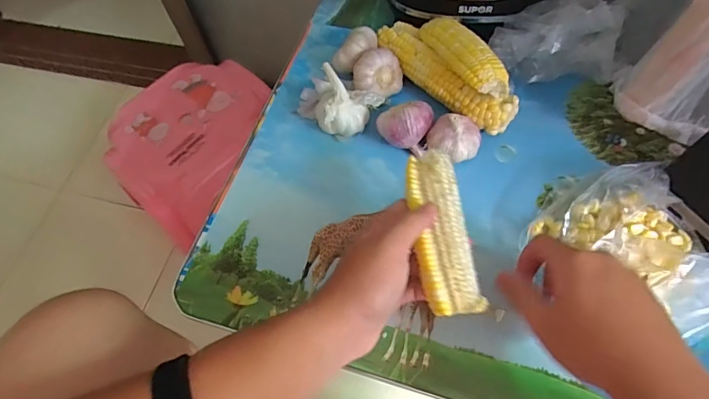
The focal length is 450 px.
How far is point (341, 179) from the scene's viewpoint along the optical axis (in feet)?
1.511

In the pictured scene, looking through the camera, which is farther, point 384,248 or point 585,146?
point 585,146

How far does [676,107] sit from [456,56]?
8.01 inches

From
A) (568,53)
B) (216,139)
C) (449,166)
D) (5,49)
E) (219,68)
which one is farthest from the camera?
(5,49)

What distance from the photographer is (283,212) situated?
44.4cm

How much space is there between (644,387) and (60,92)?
57.56 inches

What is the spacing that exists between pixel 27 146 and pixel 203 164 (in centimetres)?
76.4

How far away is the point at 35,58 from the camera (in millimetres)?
1259

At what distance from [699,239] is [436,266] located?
0.253 meters

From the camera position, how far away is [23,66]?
123.6 cm

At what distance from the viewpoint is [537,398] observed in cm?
34.6

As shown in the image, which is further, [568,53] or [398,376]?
[568,53]

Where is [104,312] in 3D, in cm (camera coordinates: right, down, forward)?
(-19.2, 8.7, 34.3)

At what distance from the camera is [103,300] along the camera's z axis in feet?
1.148

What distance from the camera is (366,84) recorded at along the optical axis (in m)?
0.470

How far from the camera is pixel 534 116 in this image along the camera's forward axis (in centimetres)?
47.9

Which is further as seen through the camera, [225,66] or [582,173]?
[225,66]

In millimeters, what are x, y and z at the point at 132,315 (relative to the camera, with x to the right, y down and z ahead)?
(-179, 94, 361)

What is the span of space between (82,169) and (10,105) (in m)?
0.384

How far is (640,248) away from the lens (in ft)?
1.257

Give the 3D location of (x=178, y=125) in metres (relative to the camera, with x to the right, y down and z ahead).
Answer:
(-0.331, -0.140, 0.841)

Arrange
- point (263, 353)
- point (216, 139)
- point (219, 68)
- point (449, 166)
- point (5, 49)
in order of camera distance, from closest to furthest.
point (263, 353)
point (449, 166)
point (216, 139)
point (219, 68)
point (5, 49)

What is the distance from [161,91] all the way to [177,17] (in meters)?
0.173
